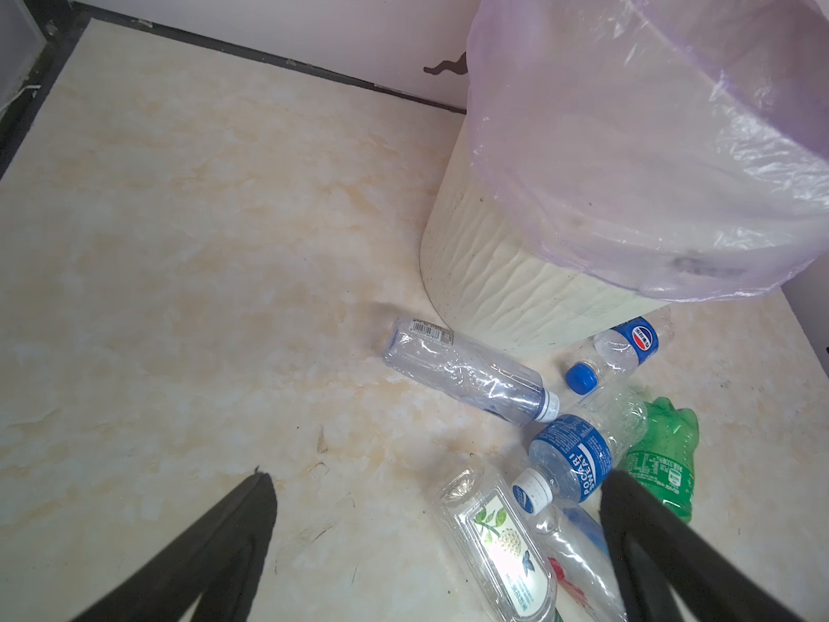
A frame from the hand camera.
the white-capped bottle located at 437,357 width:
0.053 meters
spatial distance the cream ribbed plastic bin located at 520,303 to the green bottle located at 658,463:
0.224 meters
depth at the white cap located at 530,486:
0.305 meters
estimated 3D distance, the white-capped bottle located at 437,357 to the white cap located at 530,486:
0.133 meters
